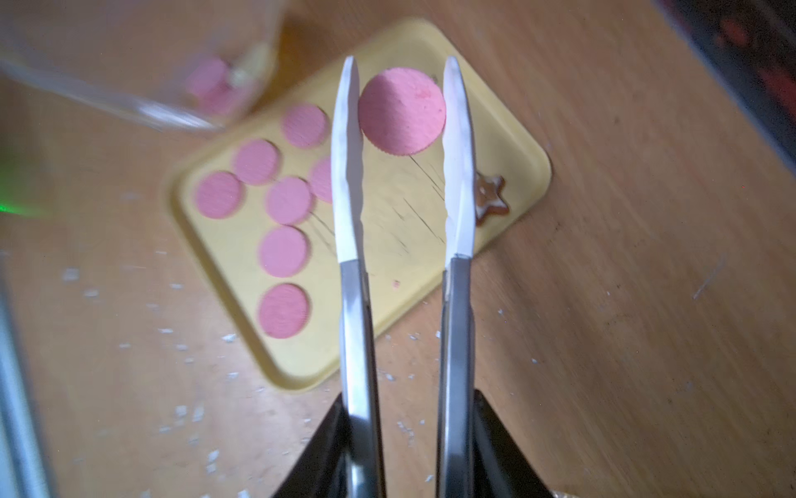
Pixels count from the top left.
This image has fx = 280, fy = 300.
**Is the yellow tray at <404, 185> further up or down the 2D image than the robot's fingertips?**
up

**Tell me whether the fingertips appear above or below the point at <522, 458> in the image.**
above

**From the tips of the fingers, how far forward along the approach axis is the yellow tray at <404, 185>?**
around 19.9 cm

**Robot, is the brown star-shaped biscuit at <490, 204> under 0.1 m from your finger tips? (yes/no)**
no

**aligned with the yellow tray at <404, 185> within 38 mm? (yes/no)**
yes

